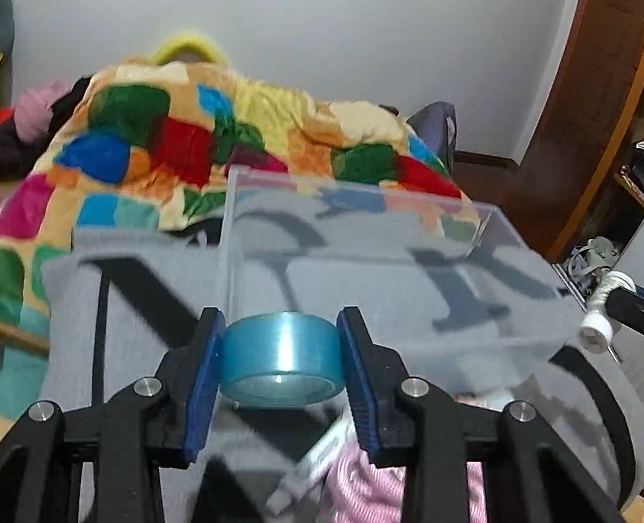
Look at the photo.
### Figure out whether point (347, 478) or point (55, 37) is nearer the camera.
point (347, 478)

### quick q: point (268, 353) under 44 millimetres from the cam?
No.

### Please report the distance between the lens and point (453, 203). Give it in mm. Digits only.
317

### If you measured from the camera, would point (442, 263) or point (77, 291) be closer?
point (77, 291)

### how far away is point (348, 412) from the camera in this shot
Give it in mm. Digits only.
216

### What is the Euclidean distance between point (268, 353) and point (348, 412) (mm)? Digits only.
146

